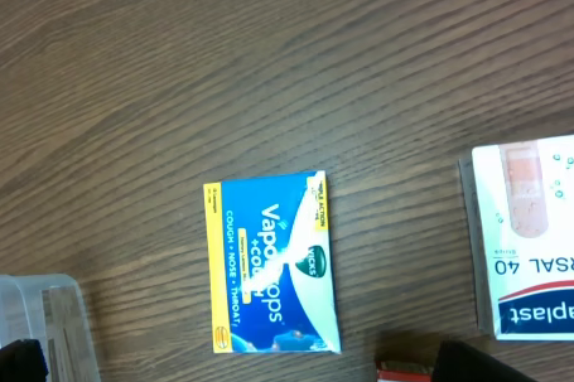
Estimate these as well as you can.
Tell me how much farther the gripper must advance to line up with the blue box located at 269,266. ~15.0 cm
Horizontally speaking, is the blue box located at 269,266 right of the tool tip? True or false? True
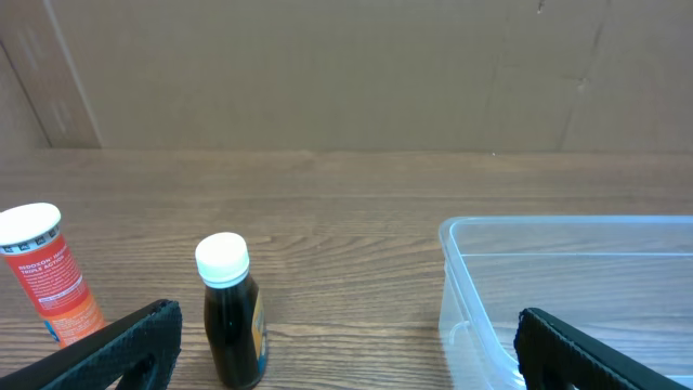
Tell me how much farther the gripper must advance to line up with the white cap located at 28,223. ~9.0 cm
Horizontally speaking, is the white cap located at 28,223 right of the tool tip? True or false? False
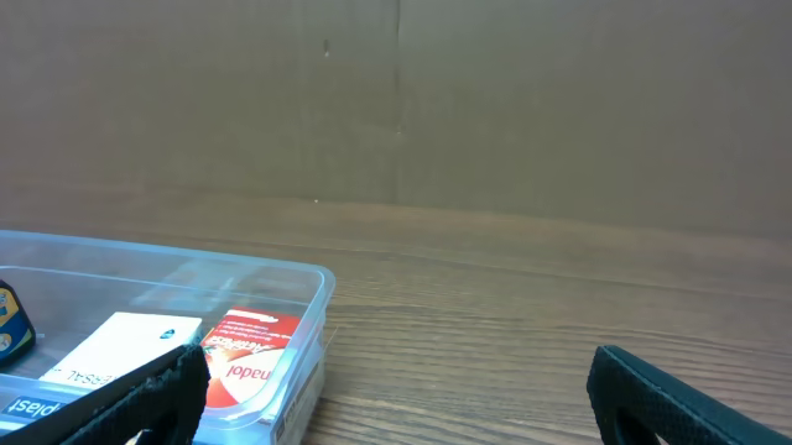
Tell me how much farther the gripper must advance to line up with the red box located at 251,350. ~12.9 cm
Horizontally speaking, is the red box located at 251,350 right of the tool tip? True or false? False
